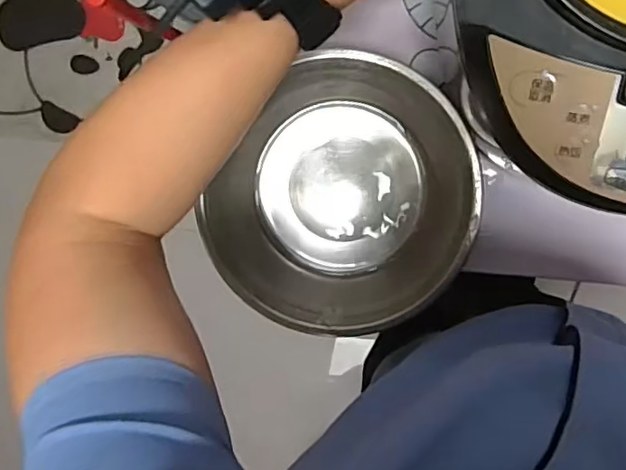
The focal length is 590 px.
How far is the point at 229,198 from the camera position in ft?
1.629

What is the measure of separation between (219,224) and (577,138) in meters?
0.291

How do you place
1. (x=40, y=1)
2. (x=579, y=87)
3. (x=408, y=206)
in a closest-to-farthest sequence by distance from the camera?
(x=579, y=87) → (x=408, y=206) → (x=40, y=1)

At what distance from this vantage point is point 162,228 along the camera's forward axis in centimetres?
32.1

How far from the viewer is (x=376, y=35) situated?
1.628 feet

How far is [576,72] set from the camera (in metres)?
0.300

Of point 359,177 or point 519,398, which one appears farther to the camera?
point 359,177

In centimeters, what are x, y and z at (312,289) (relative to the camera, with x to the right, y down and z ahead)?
(0.0, 4.2, 46.6)

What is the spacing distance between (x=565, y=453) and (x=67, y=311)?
0.221 metres

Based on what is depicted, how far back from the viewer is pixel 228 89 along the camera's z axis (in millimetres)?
316

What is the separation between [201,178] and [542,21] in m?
0.215

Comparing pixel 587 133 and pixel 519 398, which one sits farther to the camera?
pixel 587 133

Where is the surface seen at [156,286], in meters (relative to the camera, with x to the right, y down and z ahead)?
(-0.076, 0.025, 0.299)

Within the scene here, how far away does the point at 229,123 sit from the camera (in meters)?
0.325

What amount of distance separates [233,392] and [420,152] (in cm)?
37.1

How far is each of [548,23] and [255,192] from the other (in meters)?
0.267

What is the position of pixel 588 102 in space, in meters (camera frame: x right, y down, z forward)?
(0.146, -0.070, 0.304)

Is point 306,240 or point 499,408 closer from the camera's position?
point 499,408

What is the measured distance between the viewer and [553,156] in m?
0.321

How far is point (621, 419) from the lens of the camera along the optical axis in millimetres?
242

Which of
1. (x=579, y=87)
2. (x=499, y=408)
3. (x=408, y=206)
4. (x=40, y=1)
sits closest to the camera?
(x=499, y=408)

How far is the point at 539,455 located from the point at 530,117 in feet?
0.570

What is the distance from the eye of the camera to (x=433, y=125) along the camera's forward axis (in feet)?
1.541
